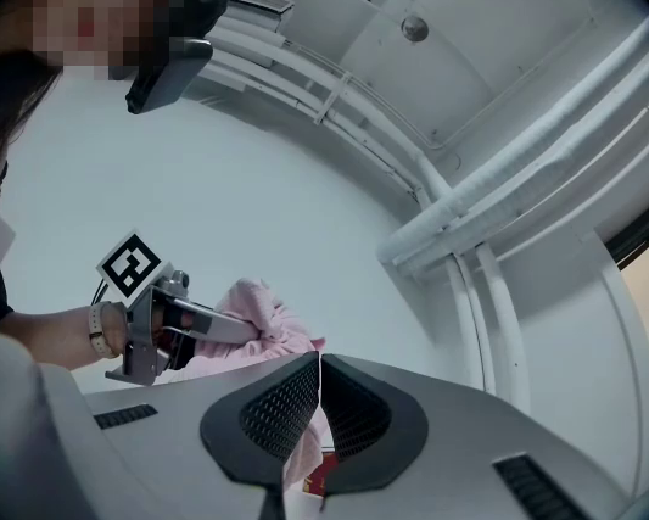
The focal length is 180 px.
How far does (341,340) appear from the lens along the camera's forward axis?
0.724 metres

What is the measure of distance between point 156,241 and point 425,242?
1317 millimetres

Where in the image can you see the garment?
[307,453]

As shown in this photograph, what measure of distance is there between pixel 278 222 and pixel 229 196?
0.255 m

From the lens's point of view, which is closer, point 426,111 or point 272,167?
point 272,167

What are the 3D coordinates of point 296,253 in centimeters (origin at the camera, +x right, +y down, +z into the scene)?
(-12.4, -2.7, 80.6)

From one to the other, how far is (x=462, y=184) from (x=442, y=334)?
91.6cm

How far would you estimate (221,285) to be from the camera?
22.59 inches

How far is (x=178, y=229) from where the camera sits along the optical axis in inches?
22.40

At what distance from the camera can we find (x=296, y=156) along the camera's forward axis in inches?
46.85

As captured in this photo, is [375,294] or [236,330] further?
[375,294]

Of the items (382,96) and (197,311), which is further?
(382,96)

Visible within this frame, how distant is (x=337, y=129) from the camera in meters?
1.145

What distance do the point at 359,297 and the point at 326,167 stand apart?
1016 millimetres

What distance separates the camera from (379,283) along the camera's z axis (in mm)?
1015

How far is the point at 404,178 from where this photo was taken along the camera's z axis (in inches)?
53.43

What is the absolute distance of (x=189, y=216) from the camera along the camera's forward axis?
612 millimetres

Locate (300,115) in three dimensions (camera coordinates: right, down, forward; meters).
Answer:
(-0.235, -1.439, 1.533)
